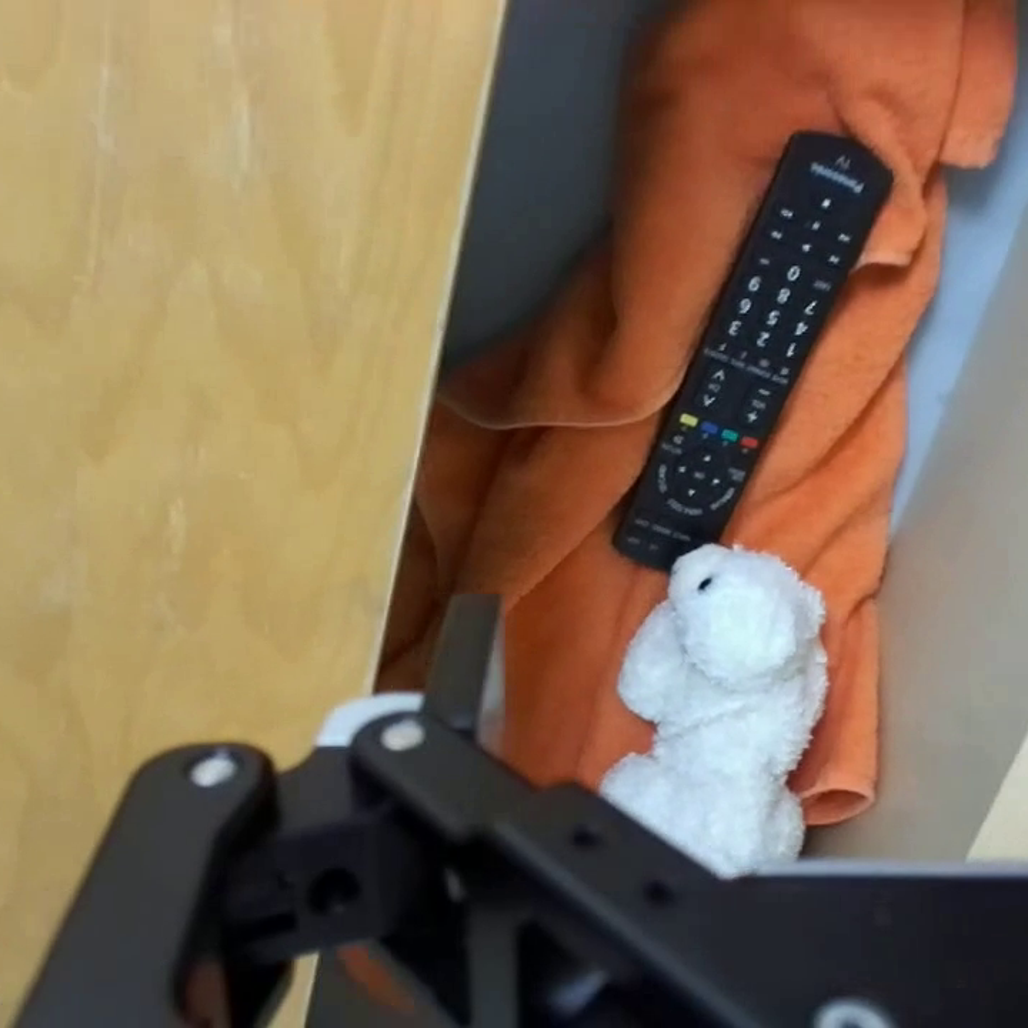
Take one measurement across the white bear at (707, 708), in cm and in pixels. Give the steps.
Actual size ~ 9.3 cm
Opposite edges: (619, 692), (813, 727)
Apparent size = sqrt((813 - 619)**2 + (727 - 692)**2) = 197 px
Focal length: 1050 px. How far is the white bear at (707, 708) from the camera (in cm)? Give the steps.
Depth = focal length * actual size / apparent size = 1050 * 9.3 / 197 = 49.6 cm
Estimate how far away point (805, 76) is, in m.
0.422
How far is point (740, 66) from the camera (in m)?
0.424
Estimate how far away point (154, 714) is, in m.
0.328
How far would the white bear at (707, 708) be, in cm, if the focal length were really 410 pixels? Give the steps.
Depth = focal length * actual size / apparent size = 410 * 9.3 / 197 = 19.4 cm
